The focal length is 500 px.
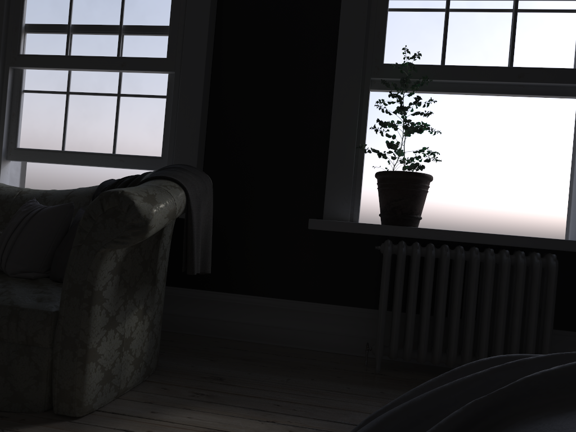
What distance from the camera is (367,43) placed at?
341 cm

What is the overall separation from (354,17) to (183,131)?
142 centimetres

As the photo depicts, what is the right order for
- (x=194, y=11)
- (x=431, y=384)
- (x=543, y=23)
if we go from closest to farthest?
1. (x=431, y=384)
2. (x=543, y=23)
3. (x=194, y=11)

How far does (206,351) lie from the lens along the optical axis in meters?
3.22

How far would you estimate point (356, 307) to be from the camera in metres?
3.48

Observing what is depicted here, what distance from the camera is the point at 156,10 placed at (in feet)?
12.1

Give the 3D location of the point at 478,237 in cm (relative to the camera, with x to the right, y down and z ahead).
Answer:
(117, 7, 306)

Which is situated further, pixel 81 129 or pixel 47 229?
pixel 81 129

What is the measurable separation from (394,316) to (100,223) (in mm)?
1851

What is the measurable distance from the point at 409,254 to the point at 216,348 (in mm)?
1404

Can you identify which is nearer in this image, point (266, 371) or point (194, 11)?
point (266, 371)

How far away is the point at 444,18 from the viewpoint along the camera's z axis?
3.33 meters

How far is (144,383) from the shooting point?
99.2 inches

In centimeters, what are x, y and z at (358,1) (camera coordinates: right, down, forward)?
(47, -152, 337)

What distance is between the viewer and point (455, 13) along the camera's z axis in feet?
10.9

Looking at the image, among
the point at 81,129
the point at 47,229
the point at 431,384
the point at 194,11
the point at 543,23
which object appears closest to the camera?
the point at 431,384

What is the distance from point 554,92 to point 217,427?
2.88m

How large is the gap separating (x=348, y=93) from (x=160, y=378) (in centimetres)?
215

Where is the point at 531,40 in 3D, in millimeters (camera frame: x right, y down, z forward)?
(1574, -1202, 3228)

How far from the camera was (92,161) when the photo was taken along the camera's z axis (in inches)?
149

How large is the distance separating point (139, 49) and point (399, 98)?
1958 millimetres

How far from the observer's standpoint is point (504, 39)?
3.26 meters
